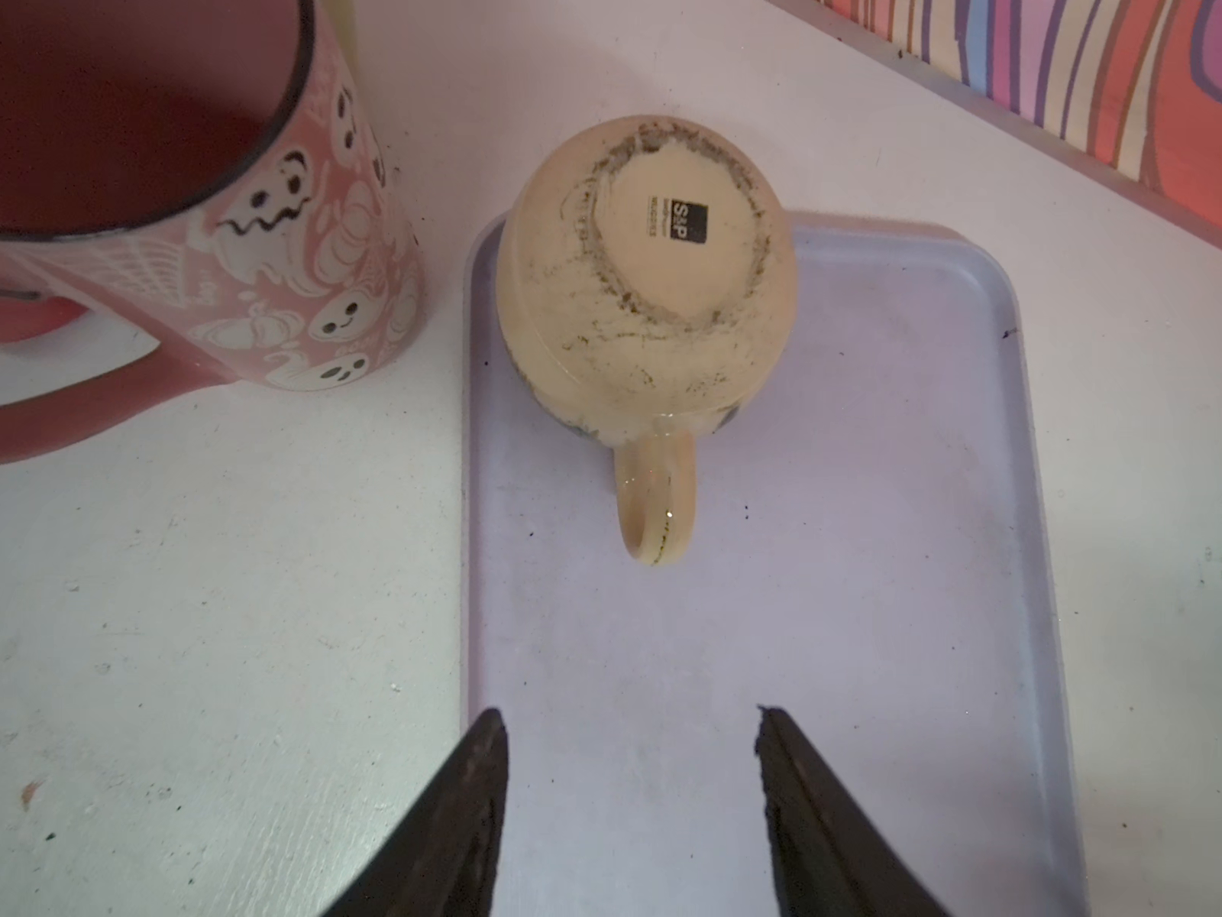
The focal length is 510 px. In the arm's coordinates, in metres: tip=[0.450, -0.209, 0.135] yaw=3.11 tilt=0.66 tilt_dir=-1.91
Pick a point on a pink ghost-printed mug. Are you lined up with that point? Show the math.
Pink ghost-printed mug: pixel (293, 263)
Spot straight below the gripper: (560, 633)
Offset right in the picture ≈ -0.074 m
Offset up in the picture ≈ 0.098 m
Picture right, in the arm's axes = (cos(yaw), sin(yaw)) = (cos(3.11), sin(3.11)) = (-1.000, 0.032)
Picture up, in the arm's axes = (-sin(yaw), cos(yaw)) = (-0.032, -1.000)
Move = offset right × picture right + offset up × picture up = -0.074 × (-1.000, 0.032) + 0.098 × (-0.032, -1.000) = (0.071, -0.100) m
Target = tip + move = (0.450, -0.209) + (0.071, -0.100) = (0.521, -0.309) m
Distance to move = √(0.071² + (-0.100)²) = 0.123 m
Lined up (within 0.02 m)? 0.123 ≥ 0.02, so no
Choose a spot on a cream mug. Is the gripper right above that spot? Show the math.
Cream mug: pixel (644, 270)
Spot straight below the gripper: (560, 633)
Offset right in the picture ≈ 0.012 m
Offset up in the picture ≈ 0.102 m
Picture right, in the arm's axes = (cos(yaw), sin(yaw)) = (cos(3.11), sin(3.11)) = (-1.000, 0.032)
Picture up, in the arm's axes = (-sin(yaw), cos(yaw)) = (-0.032, -1.000)
Move = offset right × picture right + offset up × picture up = 0.012 × (-1.000, 0.032) + 0.102 × (-0.032, -1.000) = (-0.015, -0.102) m
Target = tip + move = (0.450, -0.209) + (-0.015, -0.102) = (0.435, -0.311) m
Distance to move = √((-0.015)² + (-0.102)²) = 0.103 m
Lined up (within 0.02 m)? 0.103 ≥ 0.02, so no
